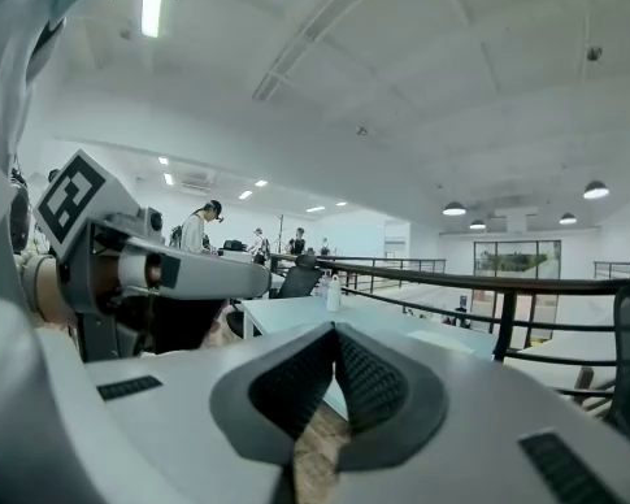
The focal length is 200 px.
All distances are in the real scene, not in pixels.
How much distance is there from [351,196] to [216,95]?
2.964 meters

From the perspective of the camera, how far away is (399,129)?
312.9cm

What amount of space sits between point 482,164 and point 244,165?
510.9 centimetres

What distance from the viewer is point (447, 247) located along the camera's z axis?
18.226ft

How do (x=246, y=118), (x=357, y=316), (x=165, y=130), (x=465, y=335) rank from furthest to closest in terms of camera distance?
1. (x=246, y=118)
2. (x=165, y=130)
3. (x=357, y=316)
4. (x=465, y=335)

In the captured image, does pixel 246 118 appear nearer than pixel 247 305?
No

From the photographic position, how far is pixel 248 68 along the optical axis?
1972 millimetres

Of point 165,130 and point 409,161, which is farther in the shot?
point 409,161

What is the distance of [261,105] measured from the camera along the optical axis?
2.648 meters

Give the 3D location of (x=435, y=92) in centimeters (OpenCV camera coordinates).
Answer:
(182.2, -241.7, 207.7)

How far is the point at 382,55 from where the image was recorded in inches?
66.52

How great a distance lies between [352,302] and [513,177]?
5591 mm

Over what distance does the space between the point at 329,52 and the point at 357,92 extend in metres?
0.818

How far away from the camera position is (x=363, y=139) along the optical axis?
359.1 cm

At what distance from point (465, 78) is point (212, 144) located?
12.631ft

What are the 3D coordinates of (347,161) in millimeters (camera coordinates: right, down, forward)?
(616, -1761, 3534)

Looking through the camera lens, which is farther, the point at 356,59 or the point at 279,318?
the point at 356,59

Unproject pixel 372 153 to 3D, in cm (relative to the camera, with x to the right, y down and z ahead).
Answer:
(120.8, -209.8, 375.7)

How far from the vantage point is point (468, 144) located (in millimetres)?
2964

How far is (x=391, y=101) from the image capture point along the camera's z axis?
249.1 centimetres

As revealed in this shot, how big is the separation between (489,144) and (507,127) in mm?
593

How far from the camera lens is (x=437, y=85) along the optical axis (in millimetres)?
1930

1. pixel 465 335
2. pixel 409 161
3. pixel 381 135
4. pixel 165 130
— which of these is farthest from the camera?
pixel 409 161
